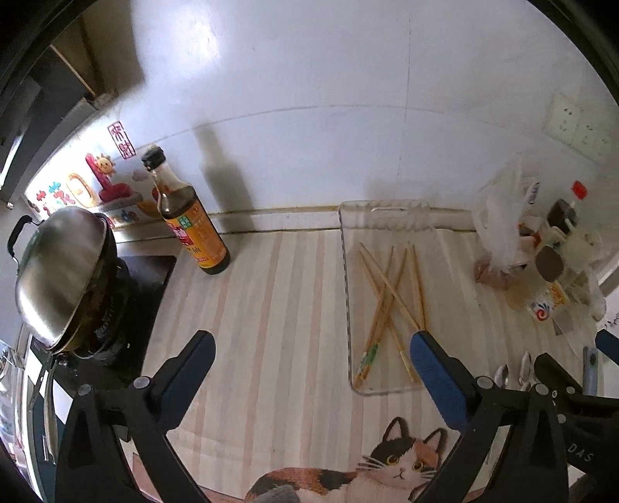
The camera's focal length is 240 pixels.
1. Where along the depth axis is the surface at (225,203), counting from the camera, in centimeters?
42.3 cm
2. Where along the depth axis is the surface at (210,175), counting from the camera, in centimeters?
36.6 cm
3. Where along the depth axis is the surface at (471,238), counting from the camera, in centimeters?
39.5 cm
4. Where along the depth axis is the surface at (305,104), counting from the camera, in centimeters?
26.1 cm
5. Where along the depth axis is the surface at (122,330), counting from the camera, in centimeters?
33.2 cm
6. Where along the depth axis is the surface at (278,199), counting from the camera, in centimeters?
41.1 cm
7. Tell me the distance from the viewpoint to the surface at (190,336). Give it in centimeters.
34.6 cm
